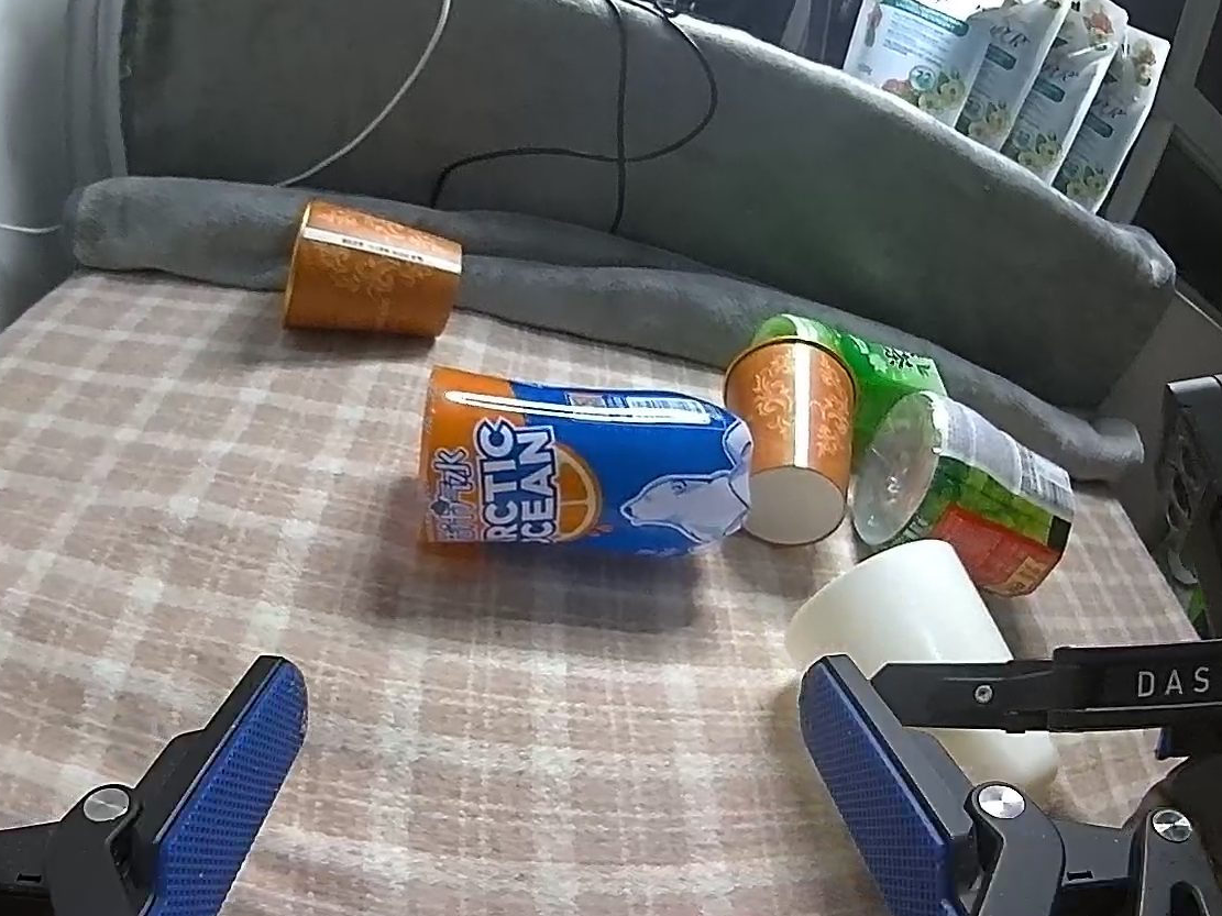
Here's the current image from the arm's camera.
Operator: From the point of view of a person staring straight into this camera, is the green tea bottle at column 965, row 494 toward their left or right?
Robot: left
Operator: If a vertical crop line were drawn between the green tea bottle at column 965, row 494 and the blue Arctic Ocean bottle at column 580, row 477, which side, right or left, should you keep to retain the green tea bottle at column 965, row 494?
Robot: right
